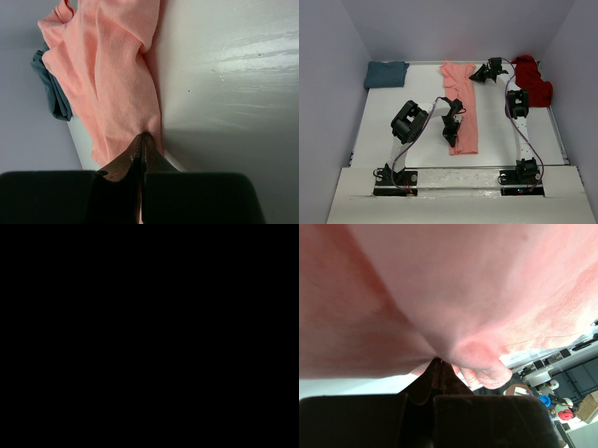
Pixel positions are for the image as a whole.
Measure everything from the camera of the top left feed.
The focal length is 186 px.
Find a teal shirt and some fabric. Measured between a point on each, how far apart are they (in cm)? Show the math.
Teal shirt: at (51, 91), depth ≈ 48.0 cm
Fabric: at (117, 84), depth ≈ 13.5 cm
Offset in the image plane ≈ 23.7 cm
Depth offset = 48.0 − 13.5 = 34.5 cm
Distance = √(offset in the image plane² + depth offset²) = √(23.7² + 34.5²) = 41.9 cm
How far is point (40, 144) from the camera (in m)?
0.712
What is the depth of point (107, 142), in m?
0.177
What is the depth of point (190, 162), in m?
0.118
